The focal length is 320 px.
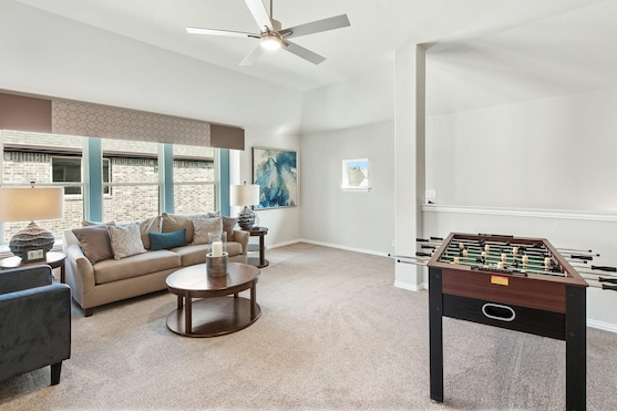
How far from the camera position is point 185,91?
4238 millimetres

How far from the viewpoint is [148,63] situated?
3.62 metres

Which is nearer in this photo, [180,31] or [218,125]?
[180,31]

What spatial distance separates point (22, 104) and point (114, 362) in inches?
117

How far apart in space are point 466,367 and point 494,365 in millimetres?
200

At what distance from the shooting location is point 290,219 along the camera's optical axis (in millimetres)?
6759

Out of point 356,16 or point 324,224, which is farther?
point 324,224

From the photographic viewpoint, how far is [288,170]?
6644 millimetres

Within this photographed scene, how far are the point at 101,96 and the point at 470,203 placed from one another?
5.29 metres

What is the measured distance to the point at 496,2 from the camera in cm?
277

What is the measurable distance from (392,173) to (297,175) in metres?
2.12

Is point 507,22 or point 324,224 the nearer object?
point 507,22

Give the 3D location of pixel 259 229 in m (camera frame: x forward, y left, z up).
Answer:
(5.00, 0.77, -0.38)

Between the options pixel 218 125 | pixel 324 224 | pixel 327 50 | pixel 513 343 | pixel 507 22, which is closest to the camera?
pixel 513 343

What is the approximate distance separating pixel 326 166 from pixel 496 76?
10.7 feet

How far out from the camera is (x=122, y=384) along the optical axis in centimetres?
202

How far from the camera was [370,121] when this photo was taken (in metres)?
5.74

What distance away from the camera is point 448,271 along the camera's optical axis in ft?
6.10

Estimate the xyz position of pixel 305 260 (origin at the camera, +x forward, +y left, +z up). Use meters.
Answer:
(5.29, 0.07, -0.91)

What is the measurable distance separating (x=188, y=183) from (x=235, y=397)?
3928 mm

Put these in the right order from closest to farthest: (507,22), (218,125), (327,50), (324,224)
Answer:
(507,22), (327,50), (218,125), (324,224)

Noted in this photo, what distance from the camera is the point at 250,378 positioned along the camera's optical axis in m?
2.10

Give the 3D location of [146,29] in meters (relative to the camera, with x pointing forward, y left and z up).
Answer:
(3.09, 1.60, 1.73)
